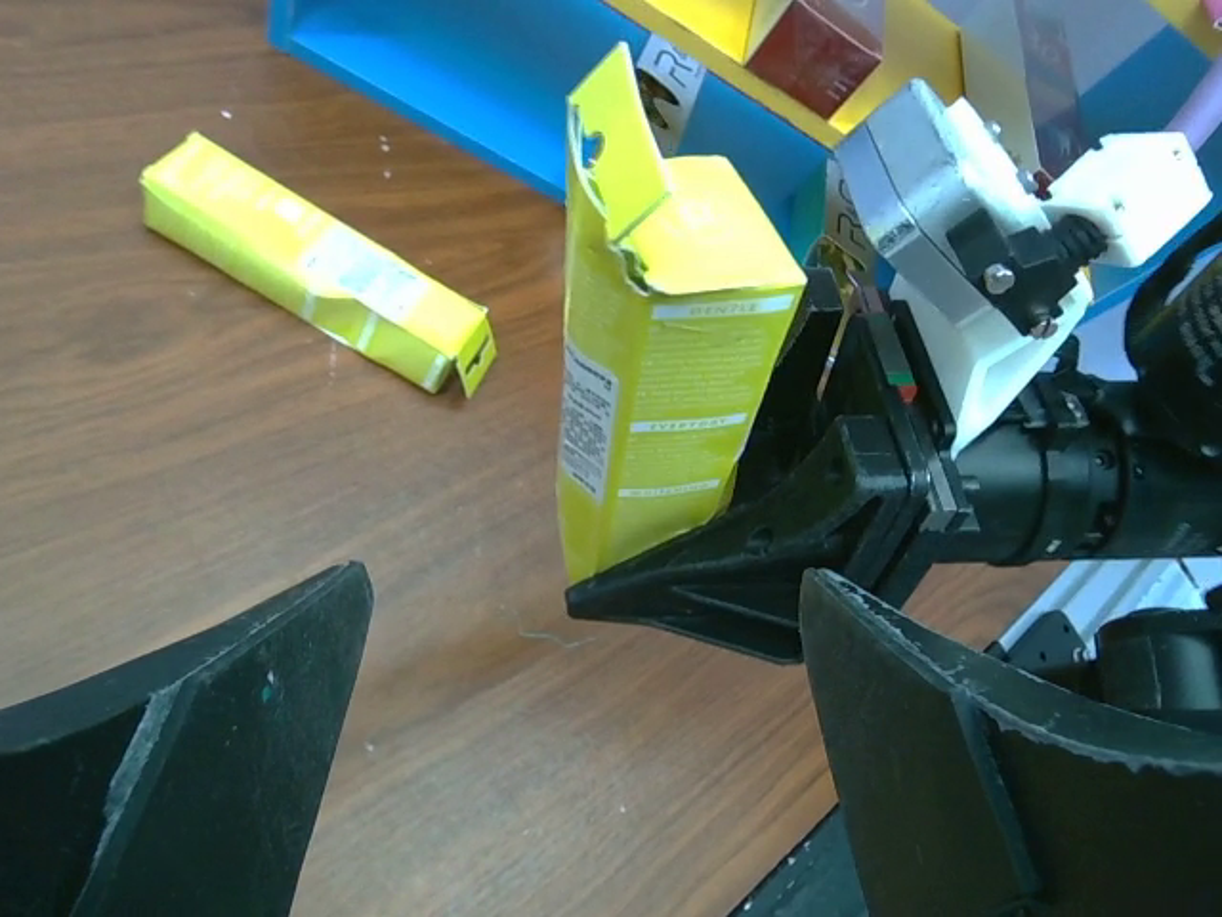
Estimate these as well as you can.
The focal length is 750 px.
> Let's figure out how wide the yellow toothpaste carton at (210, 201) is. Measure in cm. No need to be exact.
5 centimetres, roughly.
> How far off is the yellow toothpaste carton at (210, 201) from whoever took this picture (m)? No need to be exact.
Roughly 0.34 metres from the viewpoint.
